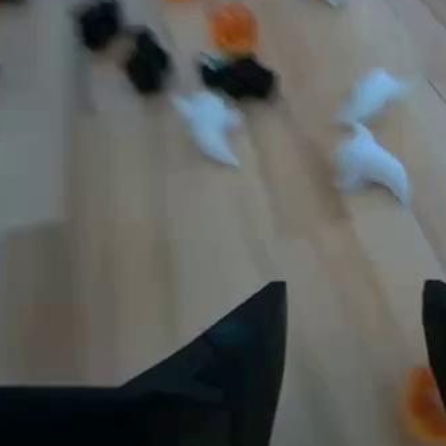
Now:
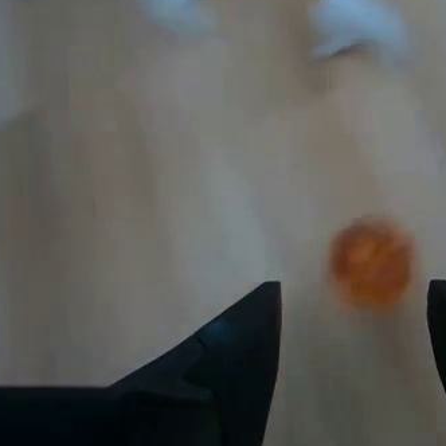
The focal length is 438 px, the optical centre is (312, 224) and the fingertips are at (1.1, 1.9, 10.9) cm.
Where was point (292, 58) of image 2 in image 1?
[311, 187]
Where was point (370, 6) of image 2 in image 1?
[381, 153]
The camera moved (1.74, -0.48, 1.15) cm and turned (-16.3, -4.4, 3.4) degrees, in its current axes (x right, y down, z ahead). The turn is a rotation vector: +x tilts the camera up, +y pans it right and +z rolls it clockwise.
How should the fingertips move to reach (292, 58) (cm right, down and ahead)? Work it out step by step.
Match in image 1: (311, 187)
Lens distortion: small
Corrected for the turn = (311, 187) rotated by (16.3, 4.4, -3.4) degrees = (340, 54)
Disparity in x = 340 - 292 = 48 px
Pixels from centre = 340 - 312 = 28 px
Depth = (focal length · move right - pixels from centre · move ahead) / disparity = (438 · 1.74 - 28 · 1.15) / 48 = (762.12 - 32.2) / 48 = 729.92 / 48 = 15.2 cm
Right of the camera = (x - centre x) · depth / focal length = (292 - 312) · 15.2 / 438 = -0.7 cm
Down from the camera = (y - centre y) · depth / focal length = (58 - 224) · 15.2 / 438 = -5.8 cm
Offset = (right, down, depth) - fingertips = (-0.7, -5.8, 15.2) - (1.1, 1.9, 10.9) = (-1.8, -7.7, 4.3) cm
Is that point where the fingertips would close? no
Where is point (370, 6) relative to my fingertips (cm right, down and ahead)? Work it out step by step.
Match in image 1: (381, 153)
Lens distortion: small
Corrected for the turn = (381, 153) rotated by (16.3, 4.4, -3.4) degrees = (416, 7)
Disparity in x = 416 - 370 = 46 px
Pixels from centre = 416 - 312 = 104 px
Depth = (focal length · move right - pixels from centre · move ahead) / disparity = (438 · 1.74 - 104 · 1.15) / 46 = (762.12 - 119.6) / 46 = 642.52 / 46 = 14.0 cm
Right of the camera = (x - centre x) · depth / focal length = (370 - 312) · 14.0 / 438 = 1.9 cm
Down from the camera = (y - centre y) · depth / focal length = (6 - 224) · 14.0 / 438 = -7.0 cm
Offset = (right, down, depth) - fingertips = (1.9, -7.0, 14.0) - (1.1, 1.9, 10.9) = (0.8, -8.9, 3.1) cm
Is that point where the fingertips would close? no
